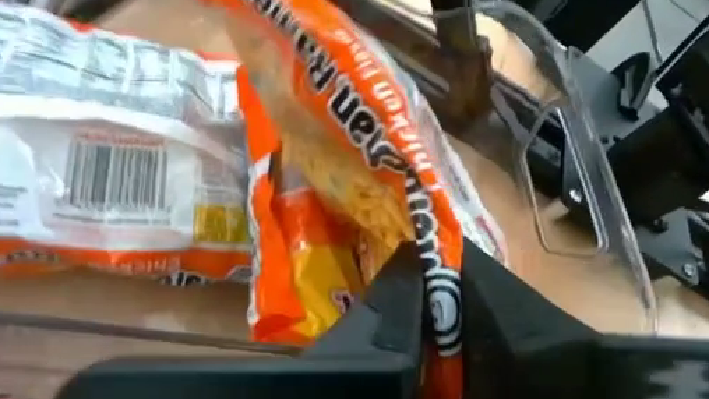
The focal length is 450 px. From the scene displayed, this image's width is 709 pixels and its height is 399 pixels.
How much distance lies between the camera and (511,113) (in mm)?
294

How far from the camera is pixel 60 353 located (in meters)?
0.165

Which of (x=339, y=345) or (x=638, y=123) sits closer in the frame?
(x=339, y=345)

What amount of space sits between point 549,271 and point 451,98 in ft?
0.429

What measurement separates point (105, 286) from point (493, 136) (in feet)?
0.791

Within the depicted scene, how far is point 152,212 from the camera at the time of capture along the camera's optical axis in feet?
0.510

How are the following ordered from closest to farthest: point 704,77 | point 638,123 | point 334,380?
point 334,380, point 704,77, point 638,123

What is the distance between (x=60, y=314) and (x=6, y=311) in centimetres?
1.6

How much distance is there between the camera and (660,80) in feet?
0.912

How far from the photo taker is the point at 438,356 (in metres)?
0.083

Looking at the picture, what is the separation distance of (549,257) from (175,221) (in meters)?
0.241

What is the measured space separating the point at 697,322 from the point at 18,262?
411mm

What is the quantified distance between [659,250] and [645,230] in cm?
1.6

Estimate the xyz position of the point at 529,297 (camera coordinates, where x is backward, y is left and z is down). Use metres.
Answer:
(-0.074, -0.029, 0.016)

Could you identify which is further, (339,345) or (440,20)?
(440,20)

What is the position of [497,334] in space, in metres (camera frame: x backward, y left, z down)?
(-0.063, -0.020, 0.019)

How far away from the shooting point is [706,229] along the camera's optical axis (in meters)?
0.330

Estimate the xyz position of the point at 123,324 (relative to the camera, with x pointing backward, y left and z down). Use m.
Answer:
(-0.178, 0.087, 0.047)

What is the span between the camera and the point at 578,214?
312mm

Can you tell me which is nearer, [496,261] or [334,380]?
[334,380]

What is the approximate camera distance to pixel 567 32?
1.840 meters

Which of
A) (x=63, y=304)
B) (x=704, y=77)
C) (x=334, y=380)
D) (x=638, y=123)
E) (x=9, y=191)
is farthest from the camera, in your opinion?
(x=638, y=123)

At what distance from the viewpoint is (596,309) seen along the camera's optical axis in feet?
0.962
